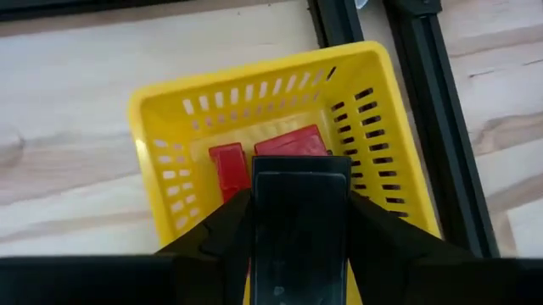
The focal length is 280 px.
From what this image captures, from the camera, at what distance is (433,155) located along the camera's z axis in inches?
7.18

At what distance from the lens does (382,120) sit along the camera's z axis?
0.135m

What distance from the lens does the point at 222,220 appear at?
0.076 m

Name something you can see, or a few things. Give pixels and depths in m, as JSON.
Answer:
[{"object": "yellow tray", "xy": [174, 127], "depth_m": 0.136}]

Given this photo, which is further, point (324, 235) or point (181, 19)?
point (181, 19)

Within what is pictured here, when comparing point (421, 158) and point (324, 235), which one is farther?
point (421, 158)

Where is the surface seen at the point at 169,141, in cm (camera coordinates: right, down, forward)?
(-4.8, -0.6, 12.9)

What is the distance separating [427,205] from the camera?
5.05 inches

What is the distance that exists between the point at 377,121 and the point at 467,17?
0.480 ft

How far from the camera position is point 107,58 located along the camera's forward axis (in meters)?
0.157

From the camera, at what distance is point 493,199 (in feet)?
0.659

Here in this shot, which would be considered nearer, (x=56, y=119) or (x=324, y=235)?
(x=324, y=235)

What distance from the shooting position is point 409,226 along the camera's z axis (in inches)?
2.86

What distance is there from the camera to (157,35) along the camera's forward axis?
0.537 feet

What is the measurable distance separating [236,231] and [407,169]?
95mm

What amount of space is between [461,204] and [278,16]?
0.551ft

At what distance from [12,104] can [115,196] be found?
7.2 cm

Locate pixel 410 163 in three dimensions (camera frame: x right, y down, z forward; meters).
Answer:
(0.064, 0.004, 0.127)
